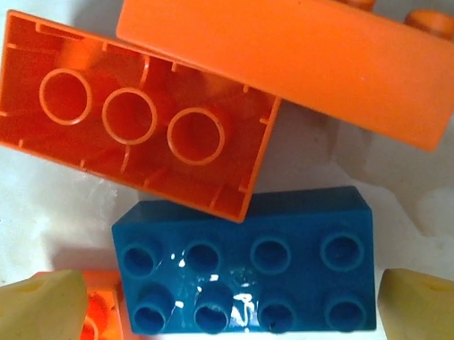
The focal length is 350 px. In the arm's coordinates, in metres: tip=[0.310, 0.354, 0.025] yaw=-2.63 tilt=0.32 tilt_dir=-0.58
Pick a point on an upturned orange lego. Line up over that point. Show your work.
Upturned orange lego: at (136, 115)
Where the gripper would land: (232, 287)
Error right in the image ≈ -0.023 m
Error up in the image ≈ 0.045 m
Image right, in the arm's axes = (cos(yaw), sin(yaw)) = (cos(-2.63), sin(-2.63)) = (-0.872, -0.490)
Image up, in the arm's axes = (-sin(yaw), cos(yaw)) = (0.490, -0.872)
Move = error right × image right + error up × image up = -0.023 × (-0.872, -0.490) + 0.045 × (0.490, -0.872) = (0.042, -0.028) m
New position = tip + move = (0.310, 0.354) + (0.042, -0.028) = (0.352, 0.326) m
Distance to move = √(0.042² + (-0.028)²) = 0.050 m
Lined up already (within 0.02 m)? 0.050 ≥ 0.02, so no
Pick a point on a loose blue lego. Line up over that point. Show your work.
Loose blue lego: at (244, 262)
Where the gripper would land: (232, 287)
Error right in the image ≈ 0.004 m
Error up in the image ≈ 0.009 m
Image right, in the arm's axes = (cos(yaw), sin(yaw)) = (cos(-2.63), sin(-2.63)) = (-0.872, -0.490)
Image up, in the arm's axes = (-sin(yaw), cos(yaw)) = (0.490, -0.872)
Move = error right × image right + error up × image up = 0.004 × (-0.872, -0.490) + 0.009 × (0.490, -0.872) = (0.001, -0.010) m
New position = tip + move = (0.310, 0.354) + (0.001, -0.010) = (0.311, 0.344) m
Distance to move = √(0.001² + (-0.010)²) = 0.010 m
Lined up already (within 0.02 m)? 0.010 < 0.02, so yes
